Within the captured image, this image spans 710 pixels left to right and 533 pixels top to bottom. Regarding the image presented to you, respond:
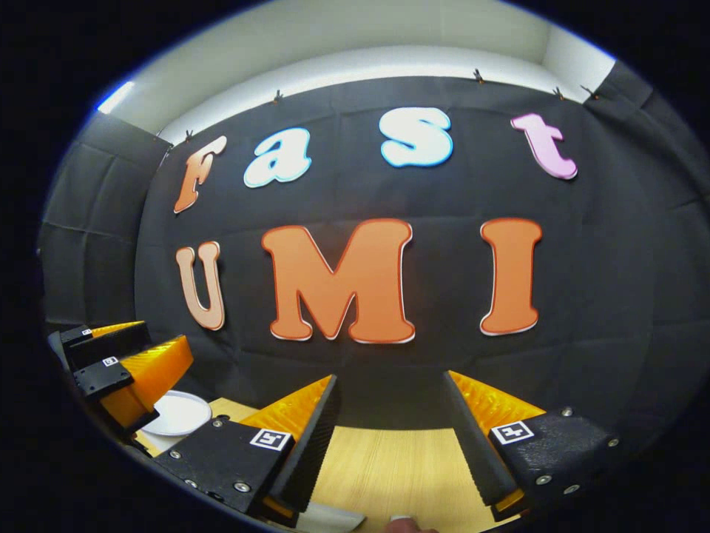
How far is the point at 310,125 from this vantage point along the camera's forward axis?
18.45 inches

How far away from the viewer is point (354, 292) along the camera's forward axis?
16.84 inches

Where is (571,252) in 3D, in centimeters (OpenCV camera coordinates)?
(44.3, -3.9, 33.8)

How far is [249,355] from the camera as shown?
0.497m

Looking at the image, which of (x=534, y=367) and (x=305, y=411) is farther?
(x=534, y=367)

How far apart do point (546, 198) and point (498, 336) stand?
1.105 feet

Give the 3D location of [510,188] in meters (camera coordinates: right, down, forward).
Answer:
(0.297, -0.177, 0.366)

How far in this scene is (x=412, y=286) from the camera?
407 mm

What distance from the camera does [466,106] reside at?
0.384 meters

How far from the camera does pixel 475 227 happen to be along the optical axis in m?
0.382

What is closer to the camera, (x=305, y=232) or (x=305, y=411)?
(x=305, y=411)

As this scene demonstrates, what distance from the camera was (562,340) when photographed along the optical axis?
341mm

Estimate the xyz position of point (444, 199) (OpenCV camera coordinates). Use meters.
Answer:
(0.159, -0.140, 0.394)

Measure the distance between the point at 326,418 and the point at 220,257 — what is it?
0.528m

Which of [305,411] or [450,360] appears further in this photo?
[450,360]

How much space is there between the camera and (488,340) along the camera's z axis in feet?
1.239

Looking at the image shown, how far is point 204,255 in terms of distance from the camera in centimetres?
51.8

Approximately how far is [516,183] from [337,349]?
1.704 feet

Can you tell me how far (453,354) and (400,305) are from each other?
6.00 inches

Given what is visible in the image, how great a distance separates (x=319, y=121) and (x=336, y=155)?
0.453ft

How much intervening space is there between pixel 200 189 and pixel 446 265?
679 millimetres
